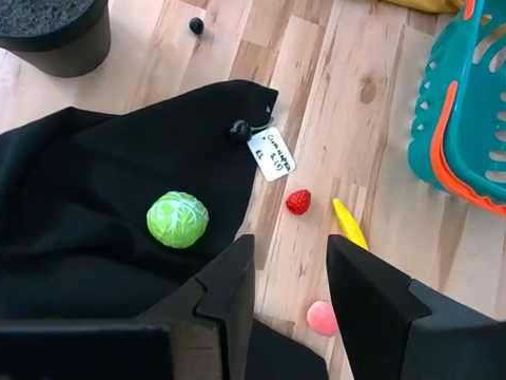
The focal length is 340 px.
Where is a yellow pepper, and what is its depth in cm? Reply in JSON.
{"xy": [348, 222], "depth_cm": 34.8}
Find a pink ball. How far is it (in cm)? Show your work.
Pixel: (323, 317)
Edge pixels: (316, 301), (325, 335)
Size in pixels = √((325 - 316)² + (335 - 301)²) = 35 px
True size ≈ 3.3 cm
Depth = focal length · true size / size in pixels = 340 · 3.3 / 35 = 32.1 cm
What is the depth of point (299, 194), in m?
0.341
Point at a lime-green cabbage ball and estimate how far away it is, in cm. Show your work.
Pixel: (176, 220)
Edge pixels: (157, 239), (198, 199)
Size in pixels = √((198 - 157)² + (239 - 199)²) = 57 px
True size ≈ 4.9 cm
Depth = focal length · true size / size in pixels = 340 · 4.9 / 57 = 29.2 cm
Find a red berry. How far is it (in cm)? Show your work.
Pixel: (297, 202)
Edge pixels: (289, 211), (309, 191)
Size in pixels = √((309 - 289)² + (211 - 191)²) = 28 px
True size ≈ 2.9 cm
Depth = focal length · true size / size in pixels = 340 · 2.9 / 28 = 35.2 cm
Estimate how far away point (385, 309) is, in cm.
6.7
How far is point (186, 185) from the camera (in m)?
0.327
